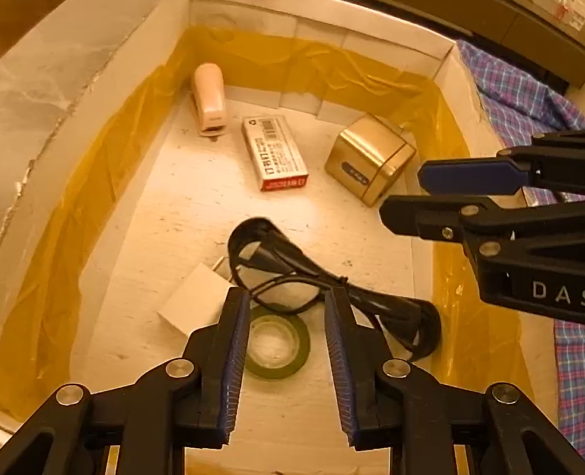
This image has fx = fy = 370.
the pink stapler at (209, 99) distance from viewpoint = 27 cm
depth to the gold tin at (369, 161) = 26 cm
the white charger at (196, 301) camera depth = 21 cm
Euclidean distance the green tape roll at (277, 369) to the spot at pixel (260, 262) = 7 cm
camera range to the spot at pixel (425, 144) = 29 cm
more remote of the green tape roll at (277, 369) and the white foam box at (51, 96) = the white foam box
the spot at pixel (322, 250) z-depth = 26 cm
